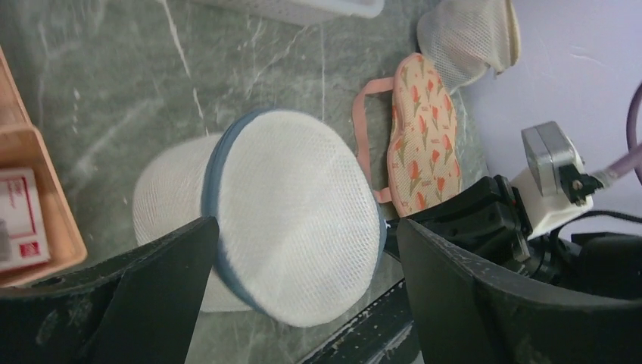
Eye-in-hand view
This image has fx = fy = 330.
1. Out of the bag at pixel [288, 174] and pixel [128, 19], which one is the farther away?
The farther one is pixel [128, 19].
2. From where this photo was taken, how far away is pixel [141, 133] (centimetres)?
30.1cm from the camera.
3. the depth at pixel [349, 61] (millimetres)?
Close to 492mm.
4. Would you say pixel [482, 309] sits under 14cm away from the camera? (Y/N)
Y
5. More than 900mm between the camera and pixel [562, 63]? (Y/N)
N
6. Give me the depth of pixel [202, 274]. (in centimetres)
That's 12.9cm.
